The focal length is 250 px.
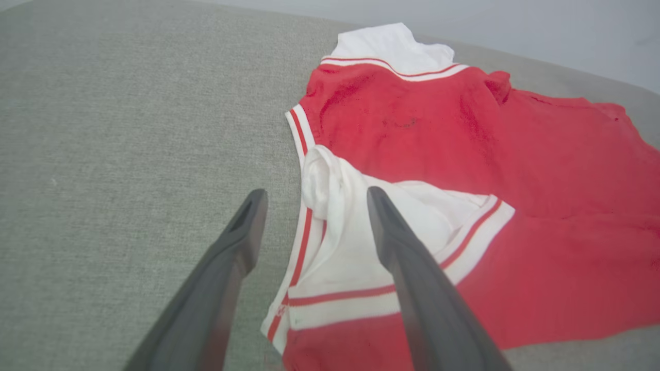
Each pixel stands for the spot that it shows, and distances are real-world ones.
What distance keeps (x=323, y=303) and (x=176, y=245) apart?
9.1 centimetres

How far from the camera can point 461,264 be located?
150 millimetres

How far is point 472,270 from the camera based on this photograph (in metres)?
0.155

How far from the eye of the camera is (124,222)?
0.480ft

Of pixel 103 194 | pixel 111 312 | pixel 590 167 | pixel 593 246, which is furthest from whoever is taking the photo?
pixel 590 167

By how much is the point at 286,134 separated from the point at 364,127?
0.205 ft

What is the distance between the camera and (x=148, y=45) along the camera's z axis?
23.5cm

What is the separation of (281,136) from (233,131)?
3.6cm

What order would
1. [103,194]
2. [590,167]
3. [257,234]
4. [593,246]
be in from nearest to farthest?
[257,234], [103,194], [593,246], [590,167]

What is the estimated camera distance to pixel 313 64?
25.4 cm

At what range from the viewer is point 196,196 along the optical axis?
162mm

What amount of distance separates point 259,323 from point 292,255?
0.130 feet

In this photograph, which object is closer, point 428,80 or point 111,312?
point 111,312

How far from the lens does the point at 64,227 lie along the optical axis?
0.458 ft

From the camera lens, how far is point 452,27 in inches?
19.68

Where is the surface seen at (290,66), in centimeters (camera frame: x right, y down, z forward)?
(-3.8, -10.8, 24.6)

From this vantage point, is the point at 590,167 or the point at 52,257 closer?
the point at 52,257

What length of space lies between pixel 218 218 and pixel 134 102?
124mm

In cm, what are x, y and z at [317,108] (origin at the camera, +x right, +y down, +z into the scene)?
(-0.8, -5.5, 20.2)

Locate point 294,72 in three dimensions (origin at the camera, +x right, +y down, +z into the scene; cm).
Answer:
(-3.3, -10.0, 24.2)

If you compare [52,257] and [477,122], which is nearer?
[52,257]

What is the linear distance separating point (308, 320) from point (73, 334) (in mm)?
118

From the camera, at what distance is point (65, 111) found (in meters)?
0.181
